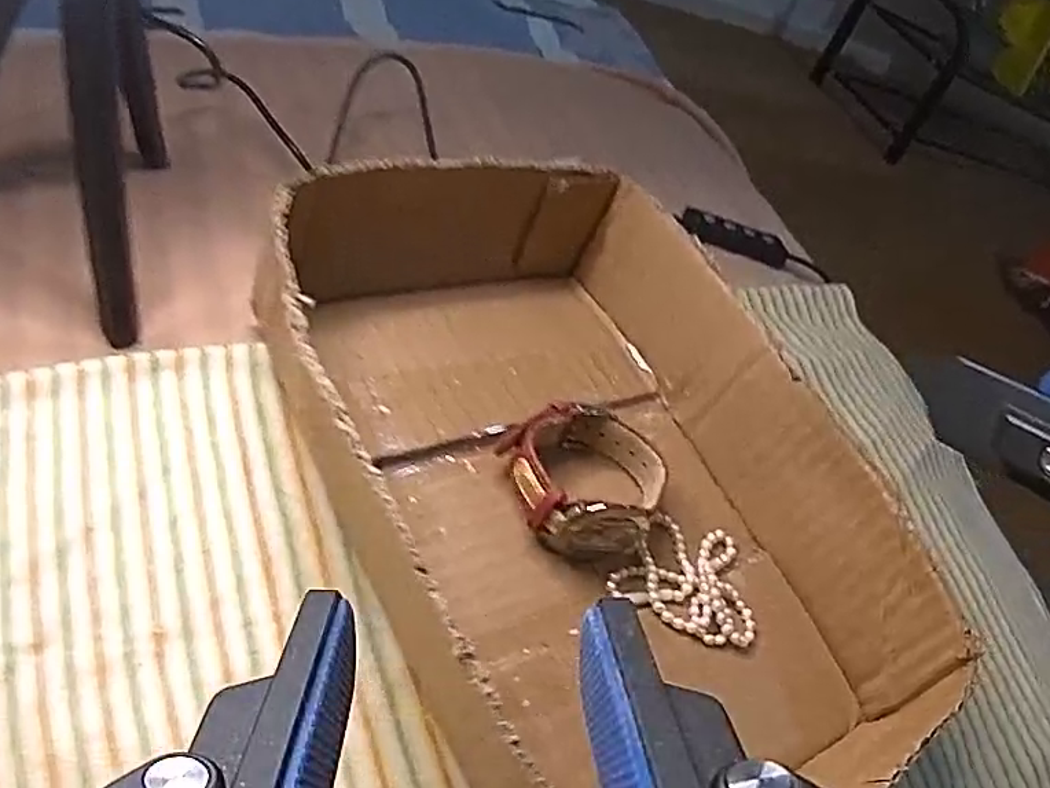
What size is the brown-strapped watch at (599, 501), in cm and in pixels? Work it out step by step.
Real span ≈ 6.1 cm
Endpoints: (558, 403), (624, 559)
Apparent span = √((624 − 558)² + (559 − 403)²) = 169 px
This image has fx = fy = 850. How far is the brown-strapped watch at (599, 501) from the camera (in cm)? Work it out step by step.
Distance from the camera = focal length × real span / apparent span = 850 × 6.1 / 169 = 30.7 cm
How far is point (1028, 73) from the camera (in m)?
1.61
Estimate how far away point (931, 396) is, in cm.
16.4
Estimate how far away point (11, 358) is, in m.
0.28
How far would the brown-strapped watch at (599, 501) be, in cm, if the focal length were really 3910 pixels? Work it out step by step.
Distance from the camera = focal length × real span / apparent span = 3910 × 6.1 / 169 = 141.1 cm
